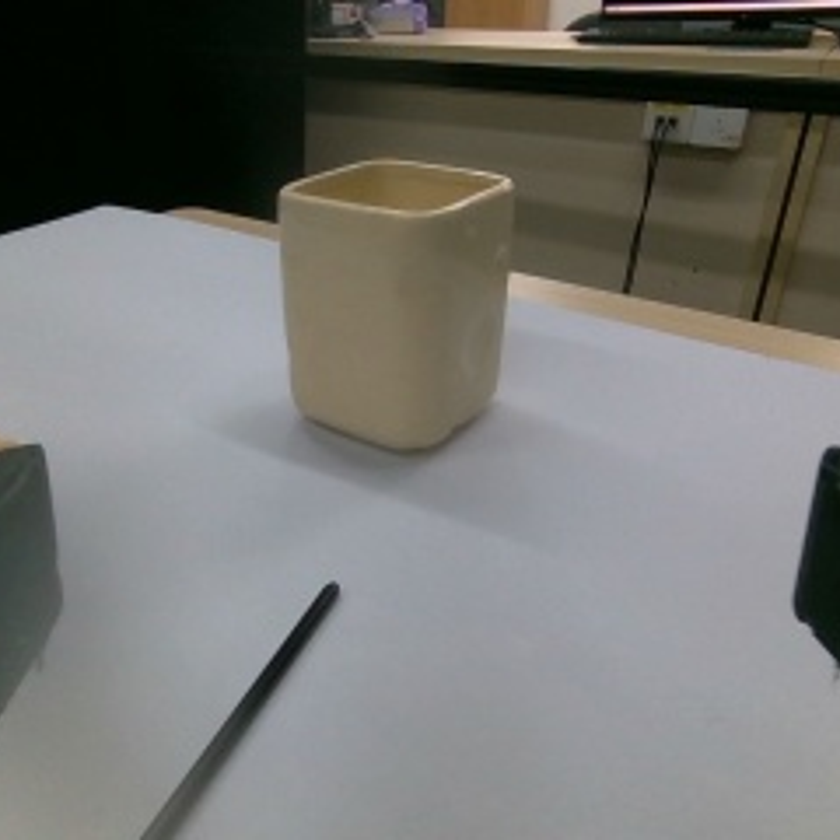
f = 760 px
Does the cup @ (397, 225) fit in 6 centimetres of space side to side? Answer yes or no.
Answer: no
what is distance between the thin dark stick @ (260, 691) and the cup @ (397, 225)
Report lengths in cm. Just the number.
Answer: 17
